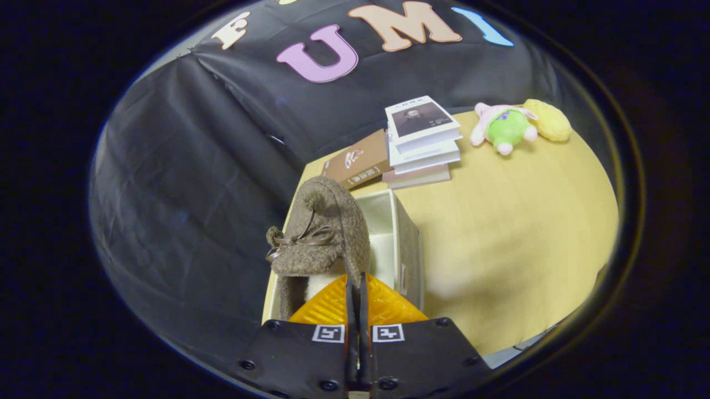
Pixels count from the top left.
[INFO] camera range to the point at x=446, y=279: 282 mm.
[INFO] straight-line distance the point at x=254, y=299 to the brown book located at x=358, y=162: 722 mm.
[INFO] sensor-to-point at x=254, y=299 distance: 561 mm.
[INFO] the point at x=269, y=177 observed depth: 802 mm.
